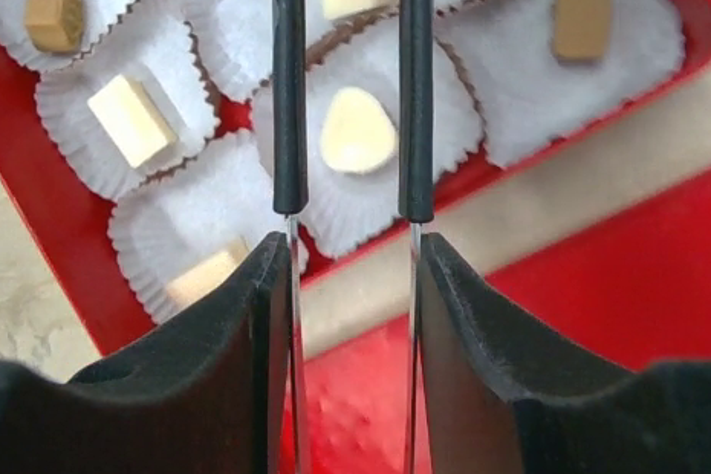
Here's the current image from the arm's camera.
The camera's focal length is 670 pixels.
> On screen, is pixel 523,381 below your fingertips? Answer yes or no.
yes
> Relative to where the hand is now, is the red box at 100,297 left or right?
left
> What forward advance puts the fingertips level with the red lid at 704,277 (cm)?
5.3 centimetres
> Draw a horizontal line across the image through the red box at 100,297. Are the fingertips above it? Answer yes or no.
yes
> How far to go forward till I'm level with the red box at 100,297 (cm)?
4.6 centimetres
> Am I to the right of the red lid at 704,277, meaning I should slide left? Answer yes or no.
no
